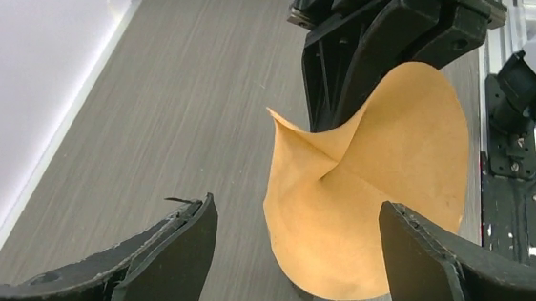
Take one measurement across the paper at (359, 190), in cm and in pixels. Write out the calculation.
Actual size ≈ 9.6 cm
Endpoints: (267, 223), (468, 153)
Size in the image = √((468 - 267)² + (223 - 153)²) = 213 px
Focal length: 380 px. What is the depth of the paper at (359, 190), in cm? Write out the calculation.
Distance from the camera = focal length · actual size / size in the image = 380 · 9.6 / 213 = 17.1 cm
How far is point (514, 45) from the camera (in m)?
0.695
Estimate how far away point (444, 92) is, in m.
0.162
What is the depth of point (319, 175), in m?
0.191
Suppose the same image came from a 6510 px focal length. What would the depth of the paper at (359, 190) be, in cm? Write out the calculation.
Distance from the camera = focal length · actual size / size in the image = 6510 · 9.6 / 213 = 293.4 cm
